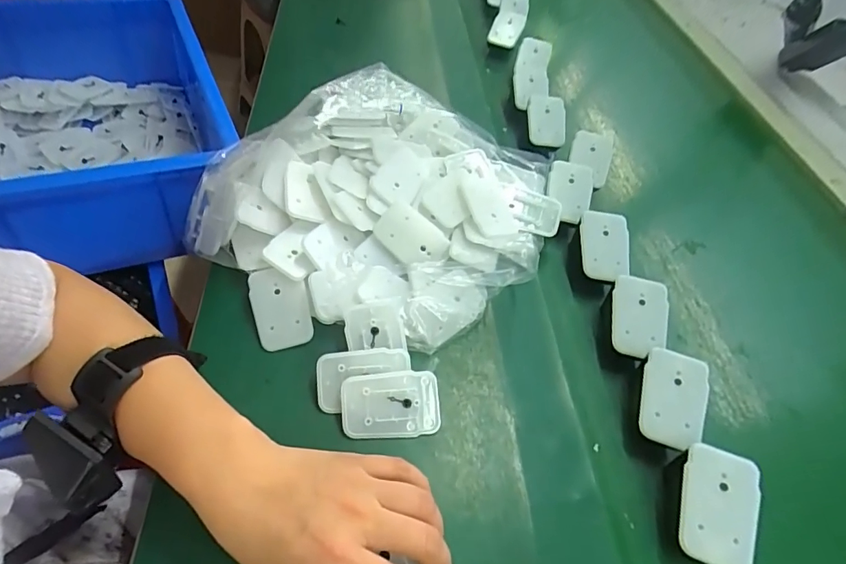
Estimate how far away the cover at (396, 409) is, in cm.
33.6
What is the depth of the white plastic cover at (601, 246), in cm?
43.0
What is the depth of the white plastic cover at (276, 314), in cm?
37.7
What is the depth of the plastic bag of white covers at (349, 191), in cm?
43.9
